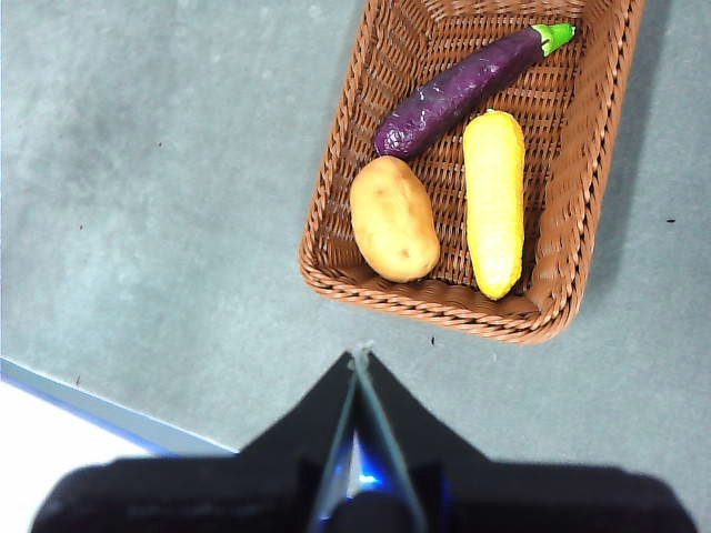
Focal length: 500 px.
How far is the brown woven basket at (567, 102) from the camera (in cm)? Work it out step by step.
Real span ≈ 19.2 cm
Edges: (333, 121), (607, 177)
Span in the image = √((607 − 333)² + (177 − 121)²) = 280 px
Distance = focal length × real span / span in the image = 500 × 19.2 / 280 = 34.3 cm
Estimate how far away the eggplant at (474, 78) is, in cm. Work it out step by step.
Real span ≈ 15.2 cm
Edges: (377, 152), (545, 24)
Span in the image = √((545 − 377)² + (152 − 24)²) = 211 px
Distance = focal length × real span / span in the image = 500 × 15.2 / 211 = 36.0 cm
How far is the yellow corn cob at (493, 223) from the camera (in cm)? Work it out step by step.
Real span ≈ 13.0 cm
Edges: (493, 110), (493, 299)
Span in the image = 299 − 110 = 189 px
Distance = focal length × real span / span in the image = 500 × 13.0 / 189 = 34.4 cm
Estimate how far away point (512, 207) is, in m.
0.335
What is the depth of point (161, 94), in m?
0.518
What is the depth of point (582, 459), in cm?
33.4
